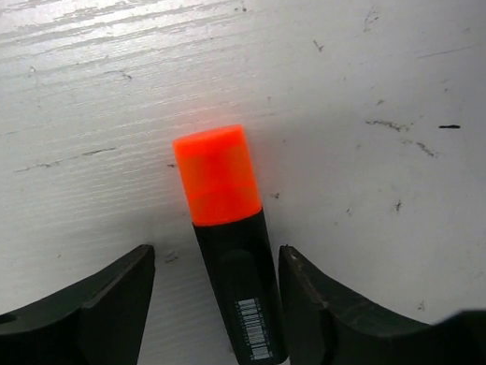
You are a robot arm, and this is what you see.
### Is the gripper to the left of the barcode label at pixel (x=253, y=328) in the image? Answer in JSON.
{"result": true}

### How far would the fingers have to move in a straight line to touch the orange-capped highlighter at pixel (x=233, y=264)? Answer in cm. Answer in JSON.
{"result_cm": 1.5}

